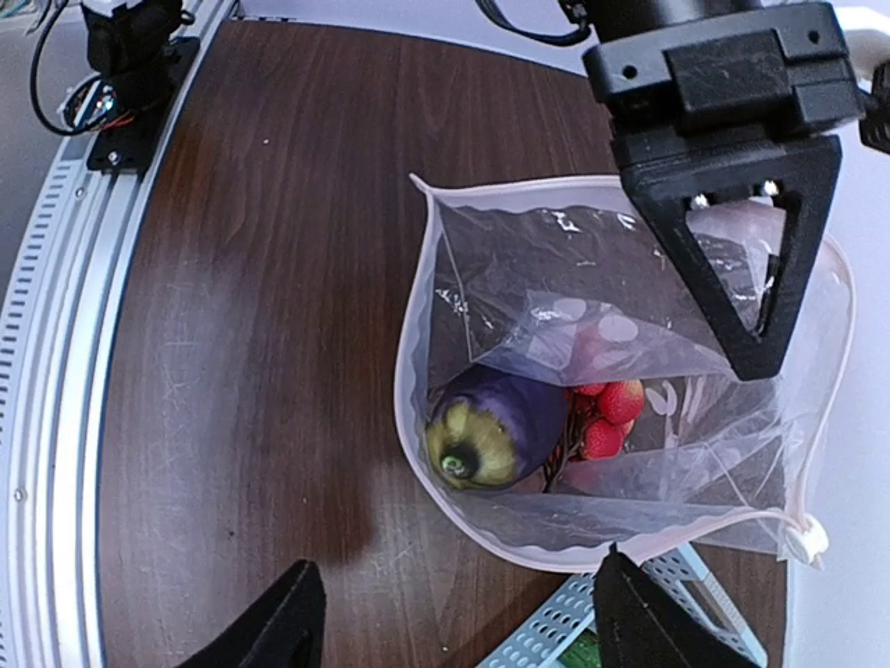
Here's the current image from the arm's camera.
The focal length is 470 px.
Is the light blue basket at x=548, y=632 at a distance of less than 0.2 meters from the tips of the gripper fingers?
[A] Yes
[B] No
[B] No
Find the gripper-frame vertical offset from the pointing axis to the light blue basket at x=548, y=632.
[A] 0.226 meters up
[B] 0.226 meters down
[B] 0.226 meters down
